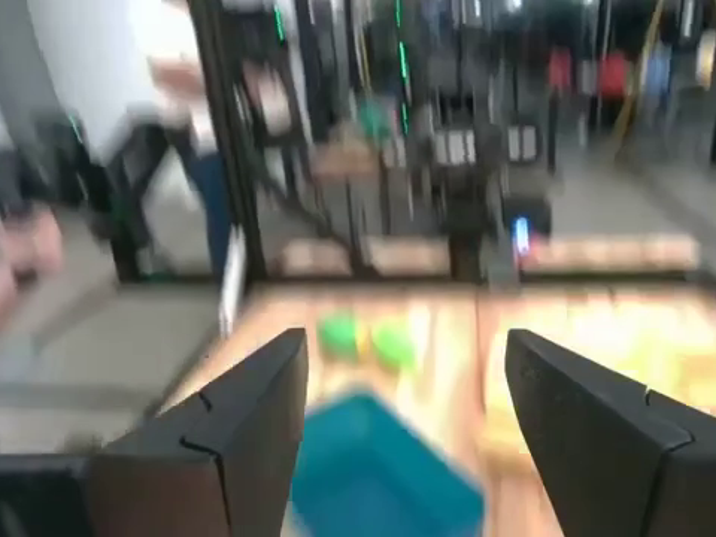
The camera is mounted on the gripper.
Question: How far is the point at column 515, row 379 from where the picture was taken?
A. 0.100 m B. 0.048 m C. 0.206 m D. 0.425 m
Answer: A.

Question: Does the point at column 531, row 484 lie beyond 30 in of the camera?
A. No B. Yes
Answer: A.

